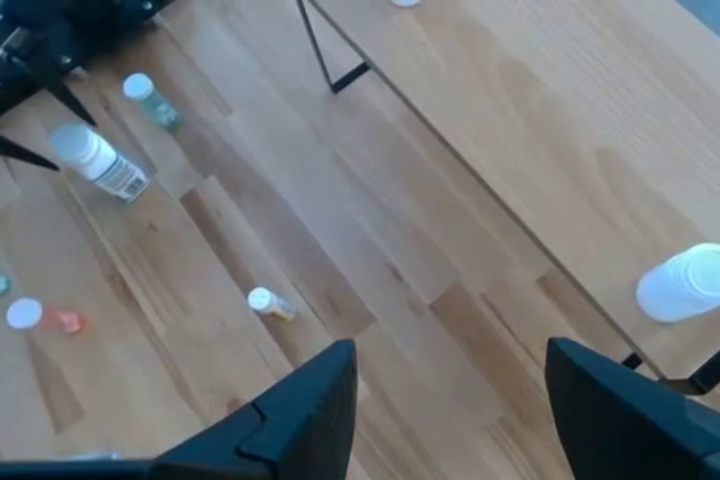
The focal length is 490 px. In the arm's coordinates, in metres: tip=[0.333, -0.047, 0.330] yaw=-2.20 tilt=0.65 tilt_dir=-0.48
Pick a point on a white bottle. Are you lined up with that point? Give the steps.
White bottle: pixel (694, 283)
Spot straight below the gripper: (469, 403)
Gap right in the picture ≈ 0.113 m
Gap up in the picture ≈ 0.051 m
Picture right, in the arm's axes = (cos(yaw), sin(yaw)) = (cos(-2.20), sin(-2.20)) = (-0.589, -0.808)
Picture up, in the arm's axes = (-sin(yaw), cos(yaw)) = (0.808, -0.589)
Move = gap right * picture right + gap up * picture up = 0.113 * (-0.589, -0.808) + 0.051 * (0.808, -0.589) = (-0.025, -0.121) m
New position = tip + move = (0.333, -0.047) + (-0.025, -0.121) = (0.308, -0.168) m
Length of the move = sqrt((-0.025)^2 + (-0.121)^2) = 0.124 m
Lined up (within 0.02 m)? 0.124 >= 0.02, so no
